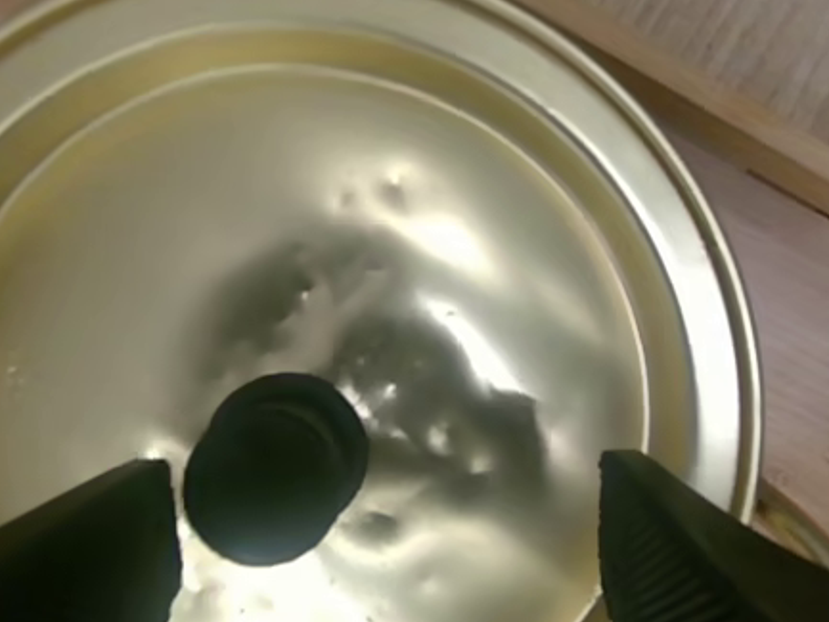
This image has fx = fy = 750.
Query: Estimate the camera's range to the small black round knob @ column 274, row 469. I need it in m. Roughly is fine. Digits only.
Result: 0.11
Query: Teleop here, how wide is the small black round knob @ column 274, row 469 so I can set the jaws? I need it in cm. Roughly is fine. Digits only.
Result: 2
